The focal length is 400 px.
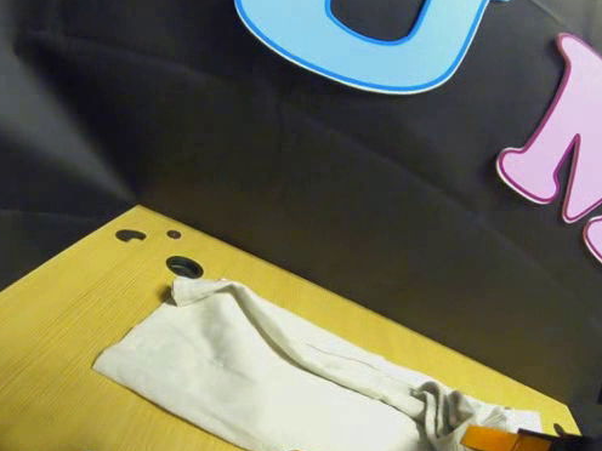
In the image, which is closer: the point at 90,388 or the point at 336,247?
the point at 90,388

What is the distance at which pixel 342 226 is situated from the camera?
0.566 meters

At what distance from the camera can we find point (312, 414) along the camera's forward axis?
1.154 ft

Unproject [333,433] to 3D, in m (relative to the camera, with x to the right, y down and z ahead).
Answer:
(0.045, 0.231, 0.339)

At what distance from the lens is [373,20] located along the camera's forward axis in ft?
1.319

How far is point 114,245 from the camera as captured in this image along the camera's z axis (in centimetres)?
48.8

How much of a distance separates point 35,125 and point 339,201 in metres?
0.466

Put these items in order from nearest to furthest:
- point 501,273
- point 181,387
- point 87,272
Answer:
point 181,387 → point 87,272 → point 501,273

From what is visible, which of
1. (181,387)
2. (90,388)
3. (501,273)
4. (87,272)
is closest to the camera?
(90,388)

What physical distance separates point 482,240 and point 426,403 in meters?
0.267

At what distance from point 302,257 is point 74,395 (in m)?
0.417

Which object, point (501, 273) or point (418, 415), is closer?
point (418, 415)

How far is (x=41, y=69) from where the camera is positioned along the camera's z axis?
1.444 ft

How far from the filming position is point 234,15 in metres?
0.412

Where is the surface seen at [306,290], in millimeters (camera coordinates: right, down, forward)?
(10, 115, 609)

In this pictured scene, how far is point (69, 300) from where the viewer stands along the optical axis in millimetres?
352

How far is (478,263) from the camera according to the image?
0.555 m

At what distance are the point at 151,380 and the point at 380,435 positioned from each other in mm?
258

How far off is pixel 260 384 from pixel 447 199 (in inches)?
14.32

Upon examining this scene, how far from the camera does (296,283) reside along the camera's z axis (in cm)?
61.5

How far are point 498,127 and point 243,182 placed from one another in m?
0.369

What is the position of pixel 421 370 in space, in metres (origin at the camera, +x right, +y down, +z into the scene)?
(0.199, 0.238, 0.544)
